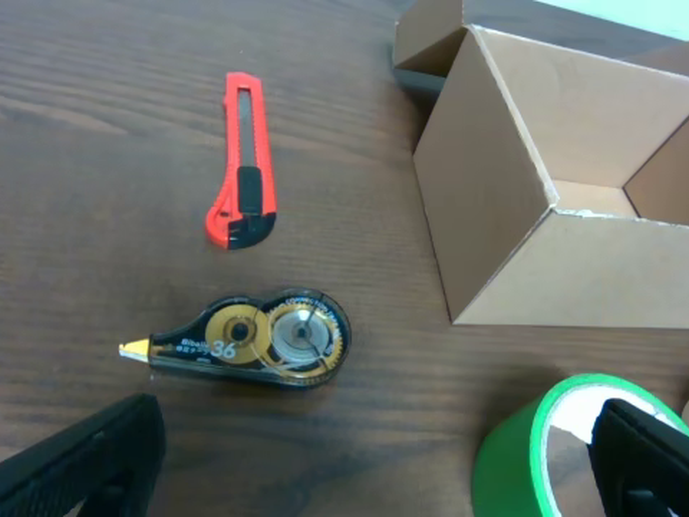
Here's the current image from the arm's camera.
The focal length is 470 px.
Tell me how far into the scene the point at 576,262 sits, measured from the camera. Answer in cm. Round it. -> 22
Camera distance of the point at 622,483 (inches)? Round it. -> 3
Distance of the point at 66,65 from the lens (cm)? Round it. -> 36
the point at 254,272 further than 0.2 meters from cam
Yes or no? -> yes
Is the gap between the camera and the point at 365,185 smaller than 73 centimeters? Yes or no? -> yes
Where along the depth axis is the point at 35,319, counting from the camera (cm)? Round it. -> 23
